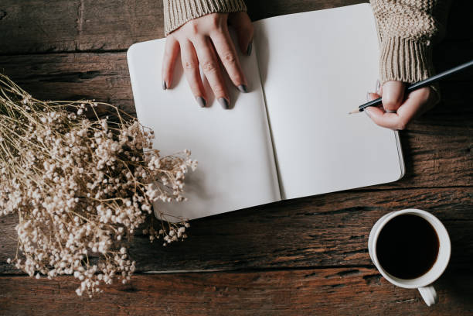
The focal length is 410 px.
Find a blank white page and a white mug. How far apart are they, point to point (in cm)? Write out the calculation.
Blank white page: at (324, 100), depth ≈ 47.5 cm
White mug: at (428, 275), depth ≈ 45.9 cm
Gap in the image plane ≈ 22.8 cm
Depth gap = 47.5 - 45.9 = 1.6 cm
Straight-line distance = √(gap in the image plane² + depth gap²) = √(22.8² + 1.6²) = 22.9 cm
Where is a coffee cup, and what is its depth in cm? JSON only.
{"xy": [410, 250], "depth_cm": 46.7}
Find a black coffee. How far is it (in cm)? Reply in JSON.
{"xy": [407, 246], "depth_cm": 46.5}
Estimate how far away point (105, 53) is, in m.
0.502
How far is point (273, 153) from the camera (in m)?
0.474
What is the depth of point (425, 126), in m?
0.503
